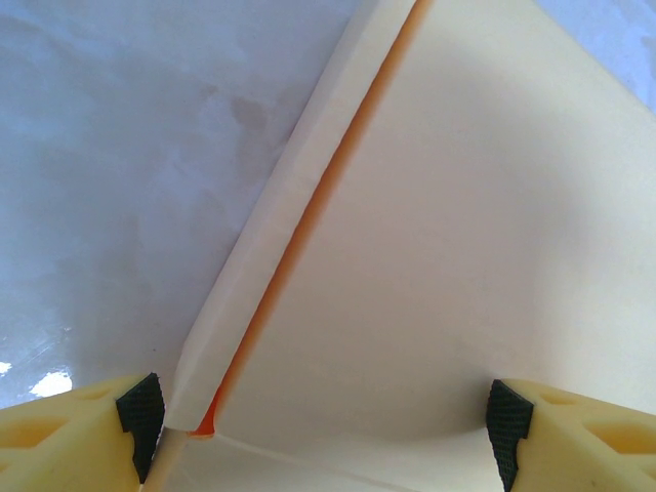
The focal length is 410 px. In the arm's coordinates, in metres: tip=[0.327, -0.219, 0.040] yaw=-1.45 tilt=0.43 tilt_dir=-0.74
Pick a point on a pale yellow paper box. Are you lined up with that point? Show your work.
Pale yellow paper box: at (461, 236)
Spot straight below the gripper: (324, 396)
Error right in the picture ≈ 0.036 m
Error up in the picture ≈ 0.036 m
Picture right, in the arm's axes = (cos(yaw), sin(yaw)) = (cos(-1.45), sin(-1.45)) = (0.121, -0.993)
Picture up, in the arm's axes = (-sin(yaw), cos(yaw)) = (0.993, 0.121)
Move = error right × picture right + error up × picture up = 0.036 × (0.121, -0.993) + 0.036 × (0.993, 0.121) = (0.040, -0.031) m
New position = tip + move = (0.327, -0.219) + (0.040, -0.031) = (0.367, -0.250) m
Length of the move = √(0.040² + (-0.031)²) = 0.051 m
Lined up (within 0.02 m)? 0.051 ≥ 0.02, so no
